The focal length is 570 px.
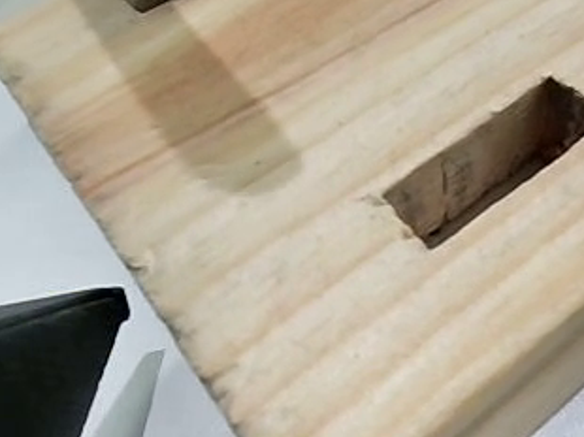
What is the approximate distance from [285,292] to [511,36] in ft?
0.206

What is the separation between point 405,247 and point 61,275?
86 millimetres

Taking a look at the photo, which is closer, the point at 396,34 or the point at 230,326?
the point at 230,326

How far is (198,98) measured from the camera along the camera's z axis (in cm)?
11.3

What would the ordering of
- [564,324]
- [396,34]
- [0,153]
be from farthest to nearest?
[0,153], [396,34], [564,324]

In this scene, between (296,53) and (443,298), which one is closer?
(443,298)

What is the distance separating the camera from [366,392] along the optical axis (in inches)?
2.69

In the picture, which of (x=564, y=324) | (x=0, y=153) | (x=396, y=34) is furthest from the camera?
(x=0, y=153)

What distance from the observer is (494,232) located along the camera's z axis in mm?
77

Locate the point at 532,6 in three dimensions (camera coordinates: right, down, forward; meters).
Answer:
(0.045, -0.040, 0.105)

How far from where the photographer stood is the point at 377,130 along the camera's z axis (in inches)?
3.77

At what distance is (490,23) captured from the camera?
105 millimetres

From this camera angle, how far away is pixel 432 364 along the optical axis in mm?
68

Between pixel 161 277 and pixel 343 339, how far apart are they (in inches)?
1.21

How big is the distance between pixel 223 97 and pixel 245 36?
0.057 feet

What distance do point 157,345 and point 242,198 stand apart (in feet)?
0.137

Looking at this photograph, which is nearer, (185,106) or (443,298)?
(443,298)

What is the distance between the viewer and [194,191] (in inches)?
3.88

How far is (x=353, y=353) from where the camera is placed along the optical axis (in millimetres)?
72

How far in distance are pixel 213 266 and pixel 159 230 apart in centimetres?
1.3

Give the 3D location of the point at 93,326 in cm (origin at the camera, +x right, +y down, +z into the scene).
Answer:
(-2.9, 1.6, 9.1)

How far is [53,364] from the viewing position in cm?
8.5

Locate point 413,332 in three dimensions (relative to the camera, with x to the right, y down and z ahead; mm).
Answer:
(15, 15, 71)
